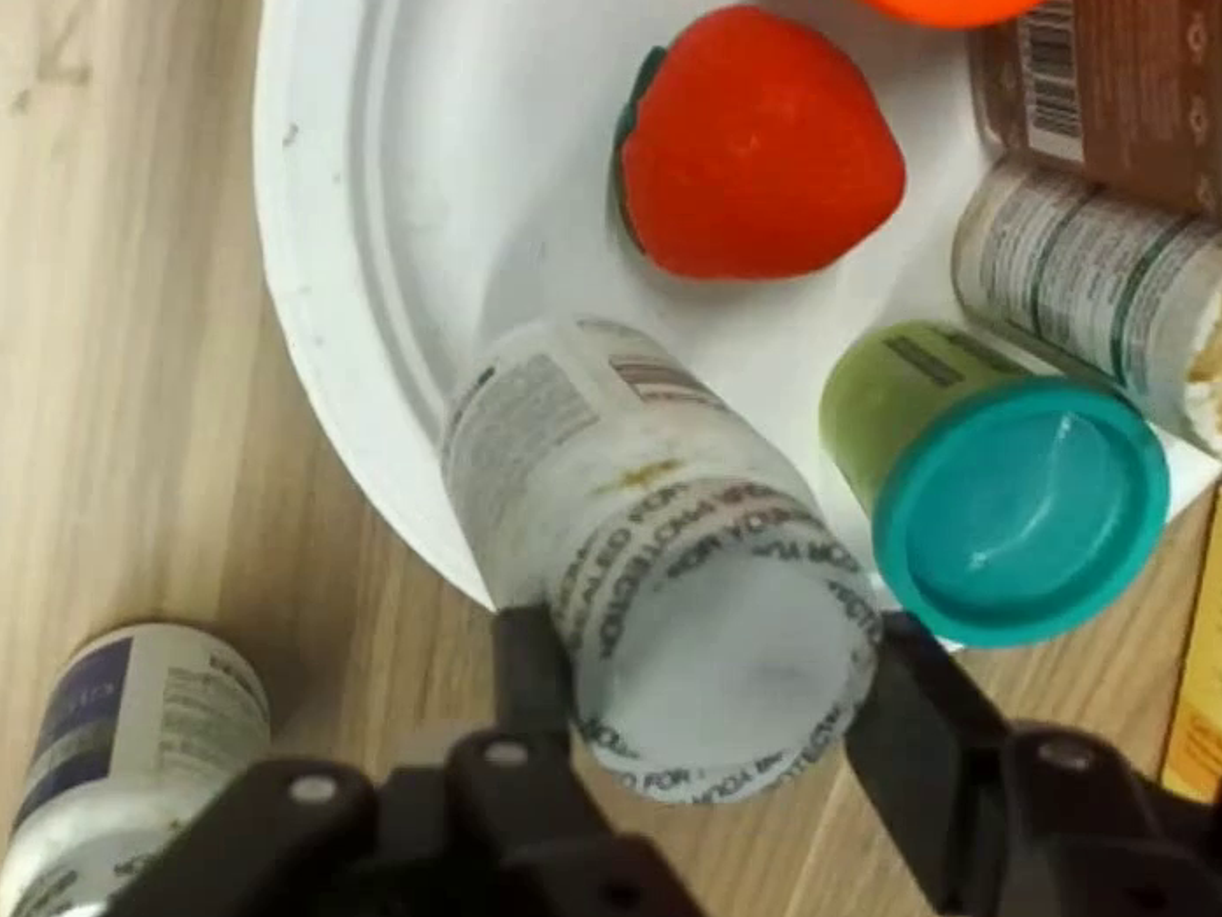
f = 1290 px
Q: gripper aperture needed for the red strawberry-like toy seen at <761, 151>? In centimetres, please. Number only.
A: 4.3
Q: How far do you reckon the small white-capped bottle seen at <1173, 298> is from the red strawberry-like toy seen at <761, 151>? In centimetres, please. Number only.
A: 6.6
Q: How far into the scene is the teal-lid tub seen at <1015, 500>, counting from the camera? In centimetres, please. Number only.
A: 22.9
